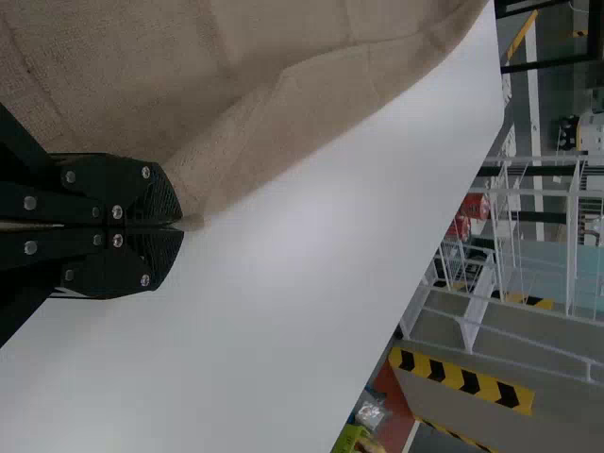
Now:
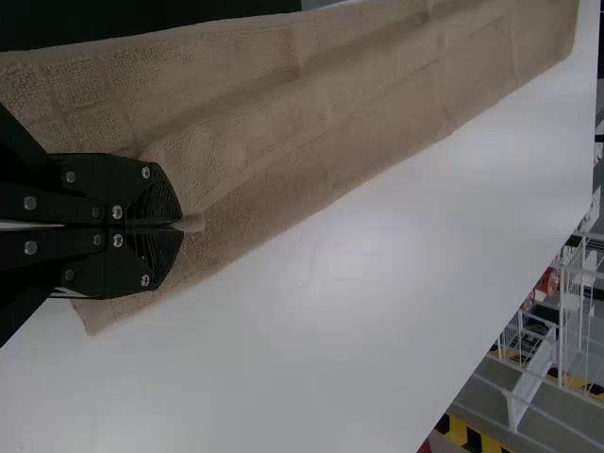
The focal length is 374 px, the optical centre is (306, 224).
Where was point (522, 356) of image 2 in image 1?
[467, 285]
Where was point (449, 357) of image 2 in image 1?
[395, 265]
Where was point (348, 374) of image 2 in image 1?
[294, 283]
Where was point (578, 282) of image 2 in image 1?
[505, 209]
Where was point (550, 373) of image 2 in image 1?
[493, 295]
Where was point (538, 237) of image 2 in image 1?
[461, 148]
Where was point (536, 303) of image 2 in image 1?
[473, 236]
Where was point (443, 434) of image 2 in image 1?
[409, 371]
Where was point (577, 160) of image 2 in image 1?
[486, 74]
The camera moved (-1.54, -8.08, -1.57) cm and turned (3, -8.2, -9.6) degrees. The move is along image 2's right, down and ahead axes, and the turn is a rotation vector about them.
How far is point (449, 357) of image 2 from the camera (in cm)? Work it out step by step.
Same point in image 1: (395, 265)
Lens distortion: small
Without the rotation = (395, 265) rotated by (-3, 8.2, 9.6) degrees = (444, 307)
Parallax in y = 307 − 357 = -50 px
Pixels from centre = 307 − 224 = 83 px
Depth = (focal length × move down − pixels from centre × move ahead) / parallax = (374 × (-8.08) − 83 × (-1.57)) / (-50) = (-3021.92 − (-130.31)) / (-50) = -2891.61 / (-50) = 57.8 cm
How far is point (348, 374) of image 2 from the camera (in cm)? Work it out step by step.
Same point in image 1: (294, 283)
Lens distortion: small
Without the rotation = (294, 283) rotated by (-3, 8.2, 9.6) degrees = (336, 305)
Parallax in y = 305 − 374 = -69 px
Pixels from centre = 305 − 224 = 81 px
Depth = (focal length × move down − pixels from centre × move ahead) / parallax = (374 × (-8.08) − 81 × (-1.57)) / (-69) = (-3021.92 − (-127.17)) / (-69) = -2894.75 / (-69) = 42.0 cm
